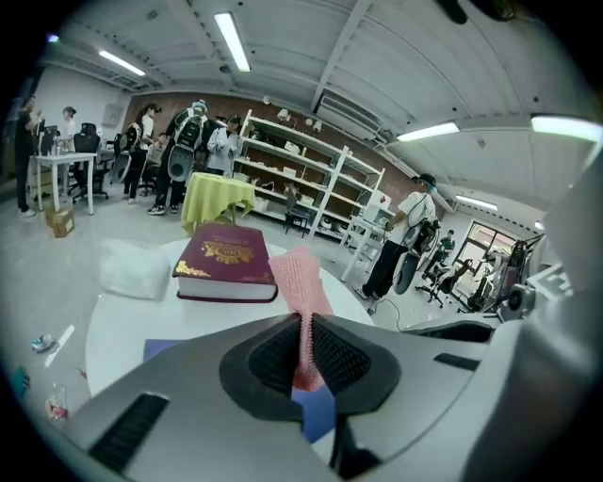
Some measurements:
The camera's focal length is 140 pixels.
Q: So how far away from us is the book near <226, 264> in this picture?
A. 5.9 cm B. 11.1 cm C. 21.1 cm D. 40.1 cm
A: C.
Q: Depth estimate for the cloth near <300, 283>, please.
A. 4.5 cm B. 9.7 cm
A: B.
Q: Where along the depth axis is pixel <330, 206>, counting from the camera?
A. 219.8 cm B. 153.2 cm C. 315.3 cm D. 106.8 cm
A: C.
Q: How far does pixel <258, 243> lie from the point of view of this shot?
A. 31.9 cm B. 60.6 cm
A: A.
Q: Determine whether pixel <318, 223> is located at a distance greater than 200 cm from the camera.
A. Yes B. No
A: A.
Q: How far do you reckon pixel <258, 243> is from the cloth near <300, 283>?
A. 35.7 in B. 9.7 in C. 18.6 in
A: B.
